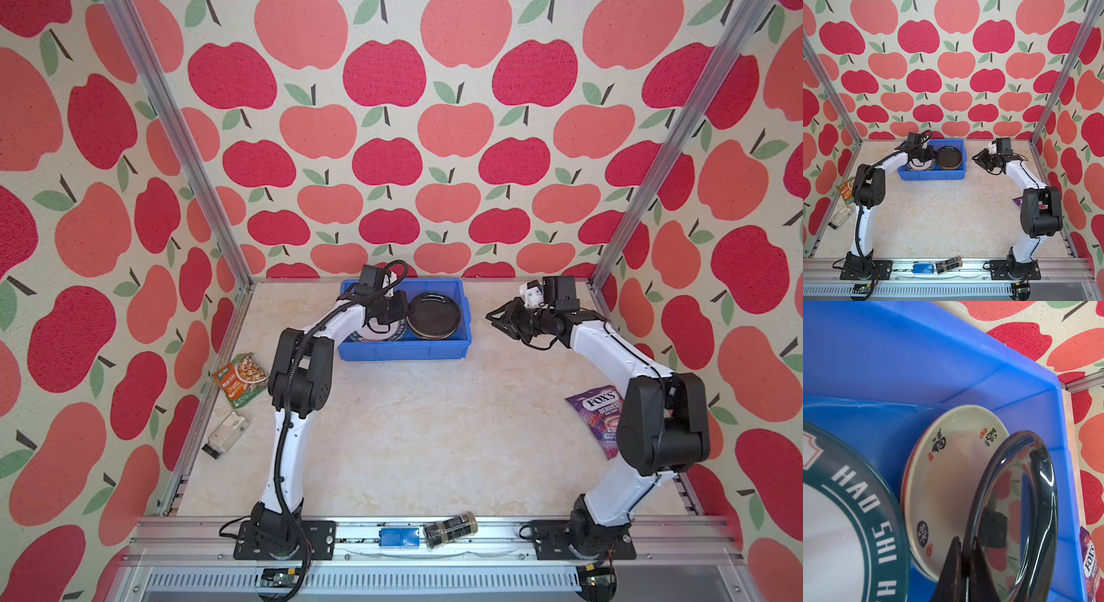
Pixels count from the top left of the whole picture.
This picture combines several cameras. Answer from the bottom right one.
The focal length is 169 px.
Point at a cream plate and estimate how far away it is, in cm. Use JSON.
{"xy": [943, 483], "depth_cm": 15.3}
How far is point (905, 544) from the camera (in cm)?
11.3
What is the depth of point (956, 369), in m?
0.112
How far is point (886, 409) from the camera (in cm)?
14.6
